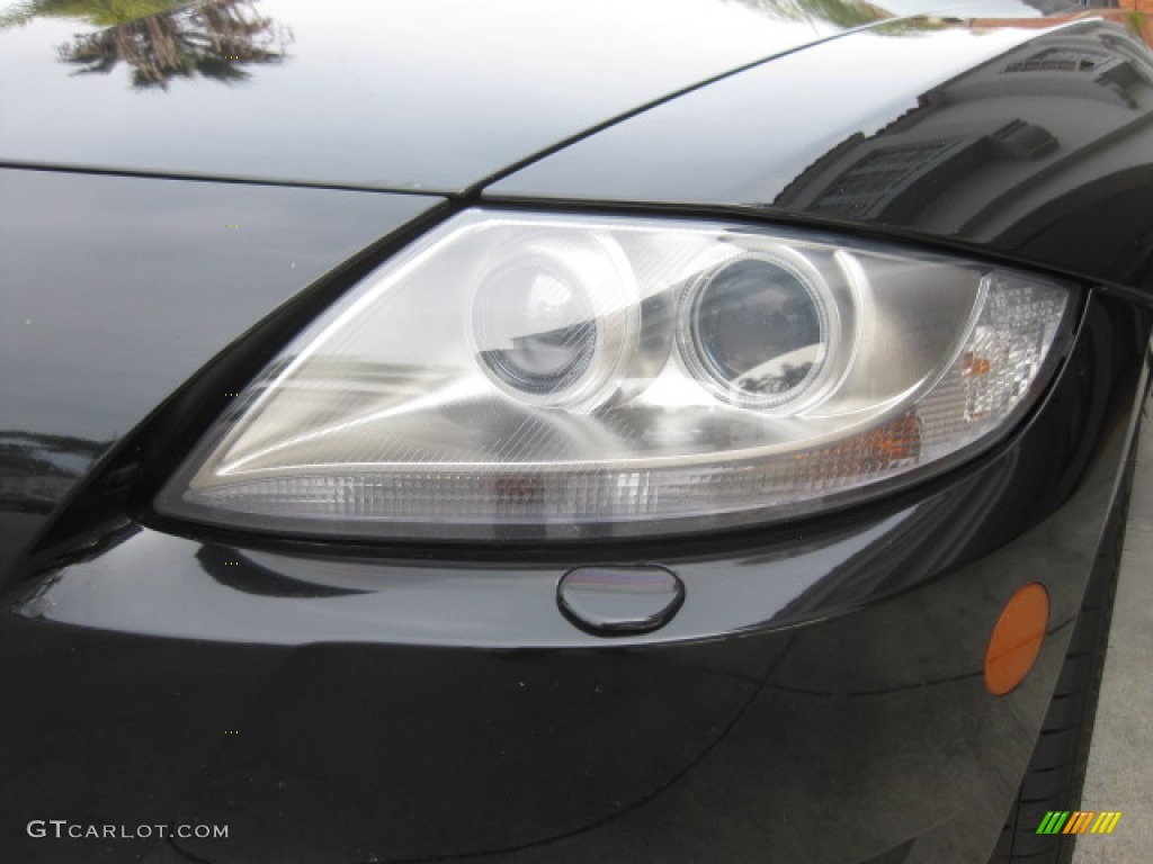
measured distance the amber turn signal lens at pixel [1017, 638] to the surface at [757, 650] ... 19.8 cm
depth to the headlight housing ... 100.1 cm
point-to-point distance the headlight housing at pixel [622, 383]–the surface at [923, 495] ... 18.1 cm
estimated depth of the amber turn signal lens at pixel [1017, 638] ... 105.7 cm
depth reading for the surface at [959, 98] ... 108.6 cm
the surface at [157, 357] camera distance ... 96.5 cm
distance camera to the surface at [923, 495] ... 99.9 cm
